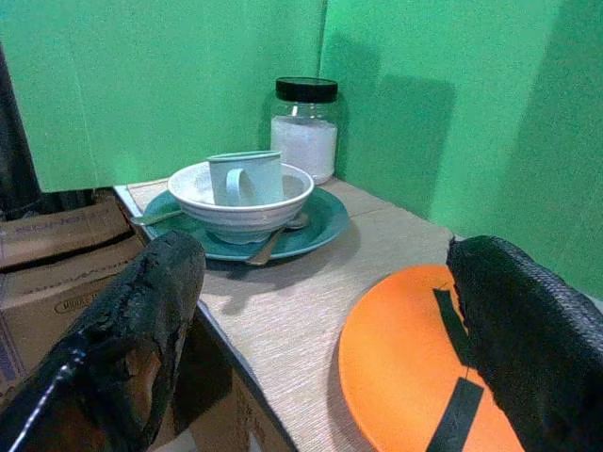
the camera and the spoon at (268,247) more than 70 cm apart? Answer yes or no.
No
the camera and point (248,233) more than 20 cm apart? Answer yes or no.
Yes
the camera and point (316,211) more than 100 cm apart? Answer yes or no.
No
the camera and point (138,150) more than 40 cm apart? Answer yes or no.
Yes
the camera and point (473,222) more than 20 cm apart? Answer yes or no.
Yes
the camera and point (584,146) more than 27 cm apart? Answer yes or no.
Yes
